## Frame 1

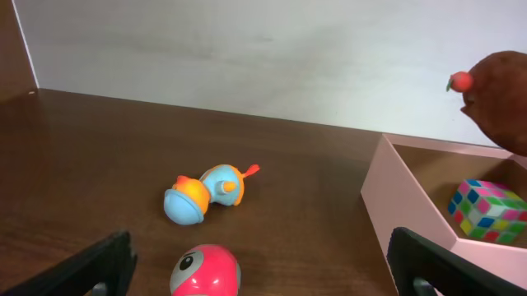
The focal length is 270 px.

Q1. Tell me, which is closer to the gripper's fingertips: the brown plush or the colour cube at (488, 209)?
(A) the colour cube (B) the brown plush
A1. B

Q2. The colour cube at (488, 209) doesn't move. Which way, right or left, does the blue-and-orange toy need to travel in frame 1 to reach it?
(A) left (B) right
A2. B

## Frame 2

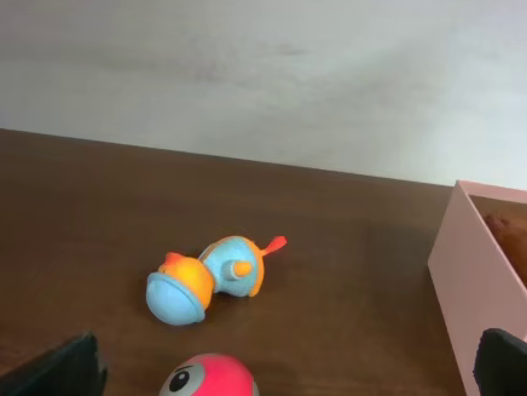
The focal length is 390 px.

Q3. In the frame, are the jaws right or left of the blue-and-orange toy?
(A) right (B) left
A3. A

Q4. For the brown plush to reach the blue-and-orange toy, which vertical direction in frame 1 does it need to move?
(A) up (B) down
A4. B

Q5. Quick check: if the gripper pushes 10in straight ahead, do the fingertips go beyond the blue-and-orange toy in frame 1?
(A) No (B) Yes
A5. B

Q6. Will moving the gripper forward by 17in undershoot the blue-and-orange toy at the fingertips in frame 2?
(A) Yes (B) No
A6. B

